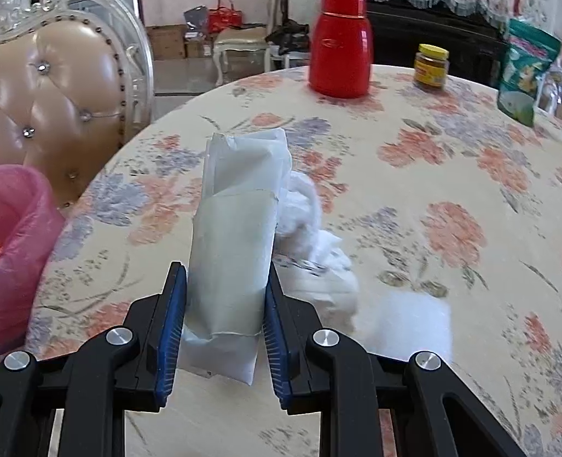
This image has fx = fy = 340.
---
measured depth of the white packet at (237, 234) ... 0.11 m
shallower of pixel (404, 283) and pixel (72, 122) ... pixel (404, 283)
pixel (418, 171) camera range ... 0.46 m
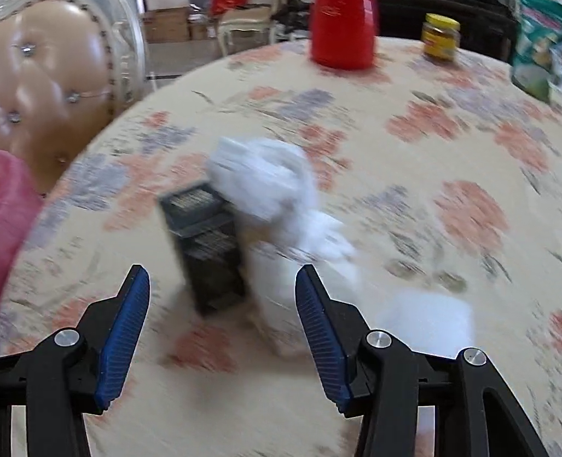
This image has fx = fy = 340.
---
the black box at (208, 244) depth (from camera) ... 0.19 m
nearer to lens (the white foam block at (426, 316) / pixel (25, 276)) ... the white foam block at (426, 316)
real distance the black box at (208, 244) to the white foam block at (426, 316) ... 0.13 m
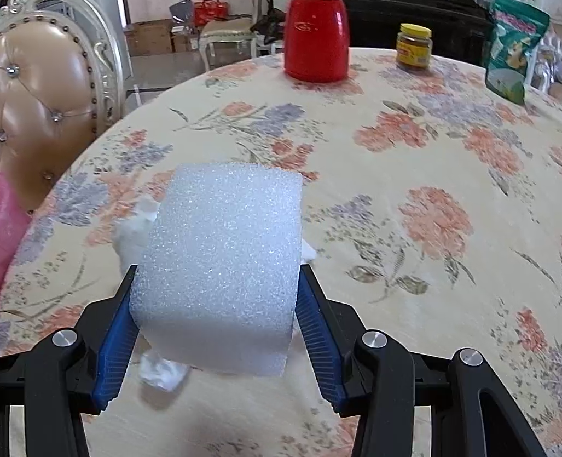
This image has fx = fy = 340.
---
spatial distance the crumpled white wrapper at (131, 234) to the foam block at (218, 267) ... 0.15 m
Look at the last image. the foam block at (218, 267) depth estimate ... 0.10 m
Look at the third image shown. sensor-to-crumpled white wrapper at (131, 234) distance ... 0.22 m
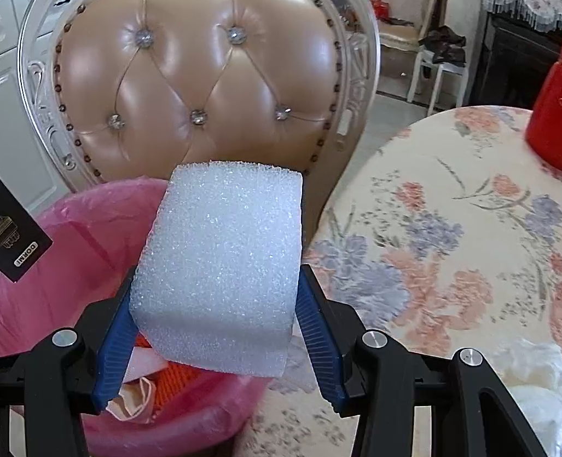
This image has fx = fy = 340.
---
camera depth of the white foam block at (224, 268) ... 0.10 m
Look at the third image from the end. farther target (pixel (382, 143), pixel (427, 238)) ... pixel (382, 143)
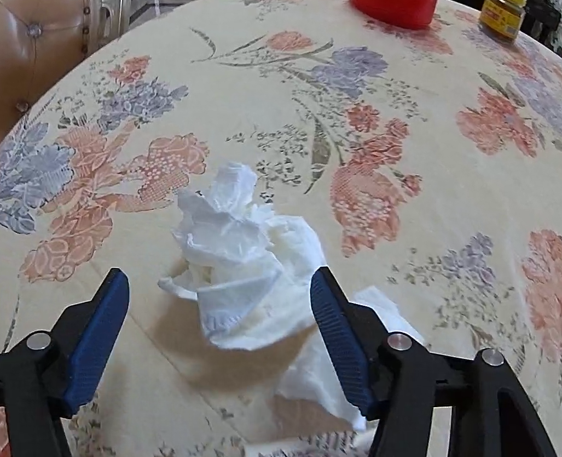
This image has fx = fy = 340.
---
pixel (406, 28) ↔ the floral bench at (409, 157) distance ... 0.29 m
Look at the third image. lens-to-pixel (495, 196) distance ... 0.38 m
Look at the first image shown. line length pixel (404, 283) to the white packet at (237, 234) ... 0.25 m
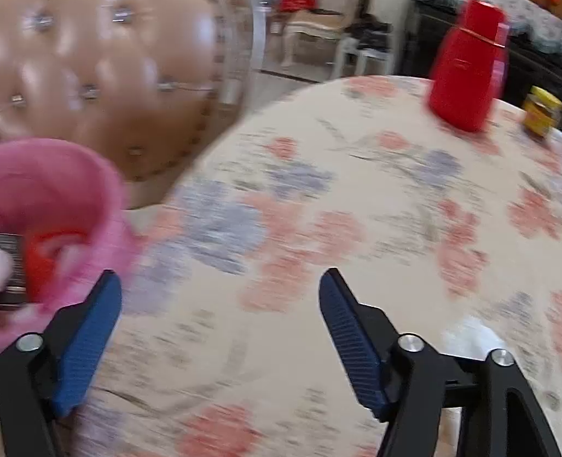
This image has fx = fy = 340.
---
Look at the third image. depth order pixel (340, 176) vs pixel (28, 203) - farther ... pixel (28, 203)
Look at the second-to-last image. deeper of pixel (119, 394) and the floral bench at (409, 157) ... the floral bench at (409, 157)
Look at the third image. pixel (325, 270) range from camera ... 0.30 m
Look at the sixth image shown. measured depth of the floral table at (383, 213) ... 0.34 m
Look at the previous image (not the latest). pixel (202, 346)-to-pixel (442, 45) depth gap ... 0.25 m
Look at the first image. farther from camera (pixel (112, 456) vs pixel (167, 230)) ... pixel (167, 230)
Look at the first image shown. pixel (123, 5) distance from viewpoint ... 0.48 m
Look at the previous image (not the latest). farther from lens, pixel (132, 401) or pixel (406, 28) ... pixel (406, 28)
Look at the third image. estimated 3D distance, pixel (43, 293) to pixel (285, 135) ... 0.36 m
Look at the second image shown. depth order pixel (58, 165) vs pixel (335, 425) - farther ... pixel (58, 165)
